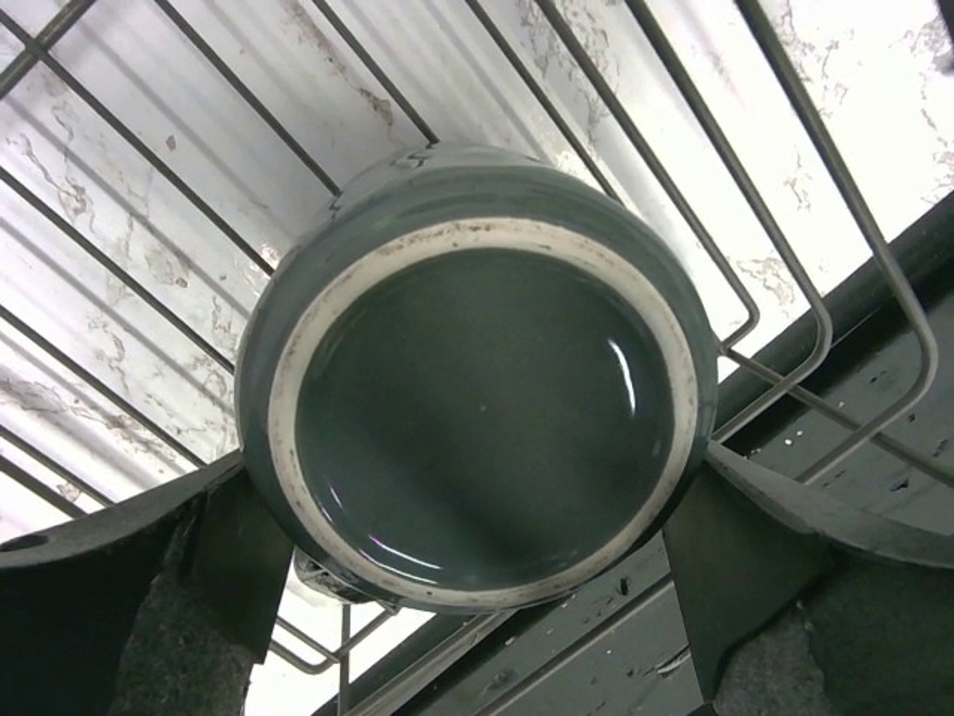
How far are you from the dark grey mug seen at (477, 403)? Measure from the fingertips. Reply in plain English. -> It measures 5.3 centimeters.
